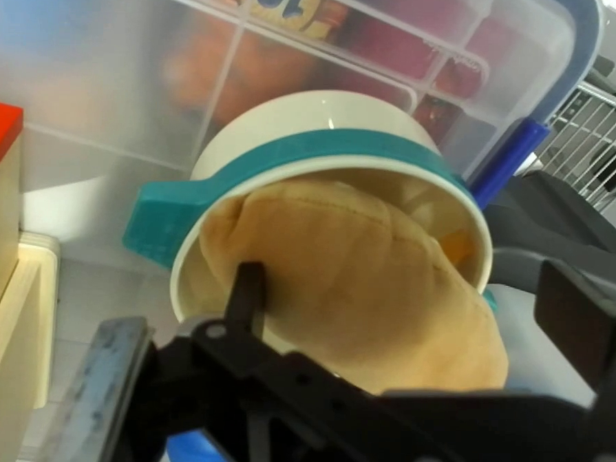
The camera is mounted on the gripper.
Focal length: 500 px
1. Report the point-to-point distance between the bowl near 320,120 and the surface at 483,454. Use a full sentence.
The estimated distance from the surface at 483,454 to the bowl near 320,120 is 0.126 meters.
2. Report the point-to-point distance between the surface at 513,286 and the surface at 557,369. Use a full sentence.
The estimated distance from the surface at 557,369 to the surface at 513,286 is 0.078 meters.
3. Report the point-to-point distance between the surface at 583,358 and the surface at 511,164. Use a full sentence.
The estimated distance from the surface at 511,164 to the surface at 583,358 is 0.134 meters.
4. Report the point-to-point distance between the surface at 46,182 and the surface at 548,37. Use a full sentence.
The estimated distance from the surface at 548,37 to the surface at 46,182 is 0.225 meters.
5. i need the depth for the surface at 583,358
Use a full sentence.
The picture puts the surface at 583,358 at a depth of 0.134 meters.
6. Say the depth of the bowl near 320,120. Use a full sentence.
From the viewpoint of this photo, the bowl near 320,120 is 0.180 meters away.
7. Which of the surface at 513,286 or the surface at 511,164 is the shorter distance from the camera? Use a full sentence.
Comparing how far the surface at 513,286 and the surface at 511,164 are from the camera, the nearer is the surface at 511,164.
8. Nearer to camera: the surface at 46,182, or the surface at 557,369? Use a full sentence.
Of the surface at 46,182 and the surface at 557,369, the one in front from the camera's view is the surface at 46,182.
